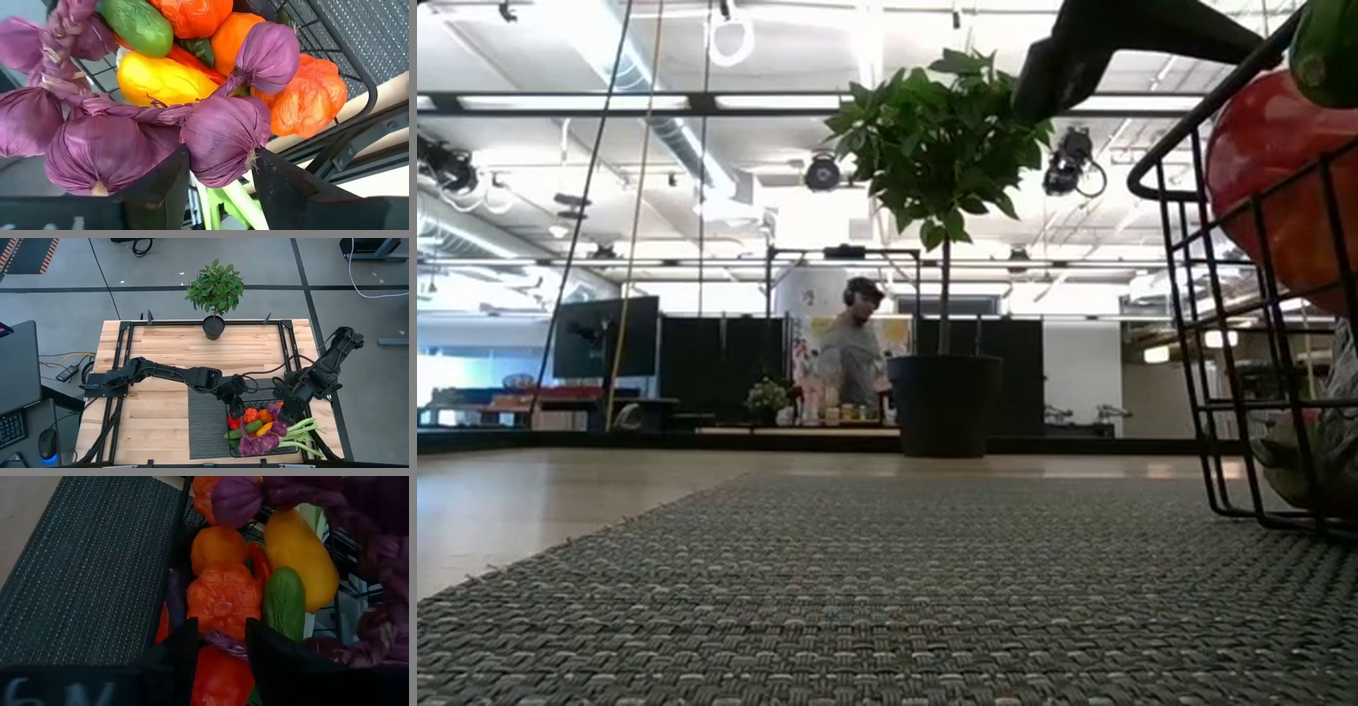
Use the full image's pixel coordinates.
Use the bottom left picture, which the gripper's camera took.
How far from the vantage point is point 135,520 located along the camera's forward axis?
0.296m

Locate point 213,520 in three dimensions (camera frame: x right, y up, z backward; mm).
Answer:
(9, 86, -244)

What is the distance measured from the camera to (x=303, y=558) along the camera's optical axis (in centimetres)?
19.8

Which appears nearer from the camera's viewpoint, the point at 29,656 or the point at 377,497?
the point at 377,497

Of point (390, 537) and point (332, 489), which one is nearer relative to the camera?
point (390, 537)

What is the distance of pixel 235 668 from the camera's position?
167 millimetres

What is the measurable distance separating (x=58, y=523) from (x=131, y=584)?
4.46 inches

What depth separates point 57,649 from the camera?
21.9cm

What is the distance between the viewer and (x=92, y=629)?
0.239 meters

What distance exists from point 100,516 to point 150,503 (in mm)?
78

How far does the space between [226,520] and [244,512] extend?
19 millimetres

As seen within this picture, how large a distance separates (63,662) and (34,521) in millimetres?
166

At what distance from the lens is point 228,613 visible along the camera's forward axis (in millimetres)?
182

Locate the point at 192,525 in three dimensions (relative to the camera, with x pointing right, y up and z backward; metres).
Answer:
(-0.022, 0.108, -0.332)

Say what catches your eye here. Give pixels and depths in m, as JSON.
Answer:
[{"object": "red pepper", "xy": [220, 681], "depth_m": 0.161}, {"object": "green cucumber", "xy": [284, 603], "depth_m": 0.174}]

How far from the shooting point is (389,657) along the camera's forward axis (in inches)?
6.22

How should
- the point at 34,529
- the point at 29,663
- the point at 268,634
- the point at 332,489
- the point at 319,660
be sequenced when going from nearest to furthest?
1. the point at 319,660
2. the point at 268,634
3. the point at 332,489
4. the point at 29,663
5. the point at 34,529

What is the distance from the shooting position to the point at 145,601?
0.274 metres
